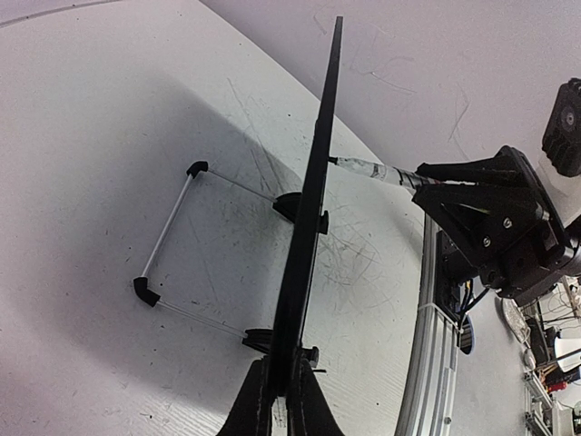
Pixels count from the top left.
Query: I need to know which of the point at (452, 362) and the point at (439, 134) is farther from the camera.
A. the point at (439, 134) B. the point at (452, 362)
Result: A
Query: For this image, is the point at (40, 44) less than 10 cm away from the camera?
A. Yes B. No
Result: B
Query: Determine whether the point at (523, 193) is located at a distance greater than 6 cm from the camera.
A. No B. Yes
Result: B
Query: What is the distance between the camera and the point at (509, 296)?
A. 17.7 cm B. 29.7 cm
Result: A
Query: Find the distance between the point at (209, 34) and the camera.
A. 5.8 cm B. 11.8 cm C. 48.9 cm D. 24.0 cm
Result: C
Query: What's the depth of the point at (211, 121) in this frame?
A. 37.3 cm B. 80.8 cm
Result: A
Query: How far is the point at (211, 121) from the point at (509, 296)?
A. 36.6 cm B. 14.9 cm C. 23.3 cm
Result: A
